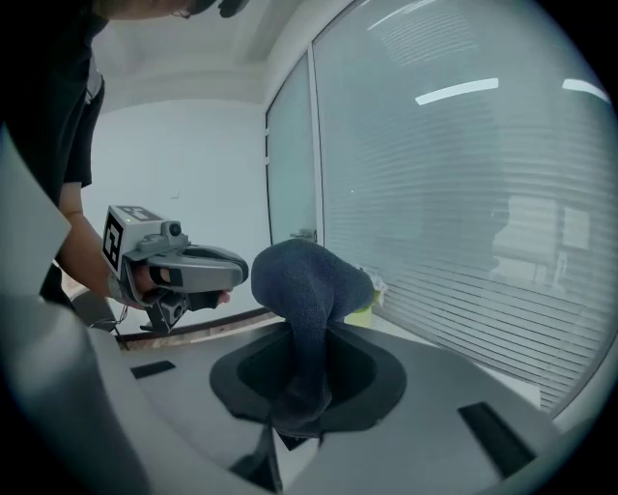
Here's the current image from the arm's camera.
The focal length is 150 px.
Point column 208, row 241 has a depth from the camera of 126 centimeters.
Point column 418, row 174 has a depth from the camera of 32 centimeters.
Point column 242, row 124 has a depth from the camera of 122 centimeters.
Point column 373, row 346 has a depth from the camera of 6 centimeters.
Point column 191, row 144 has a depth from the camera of 102 centimeters.
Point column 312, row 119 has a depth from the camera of 64 centimeters.
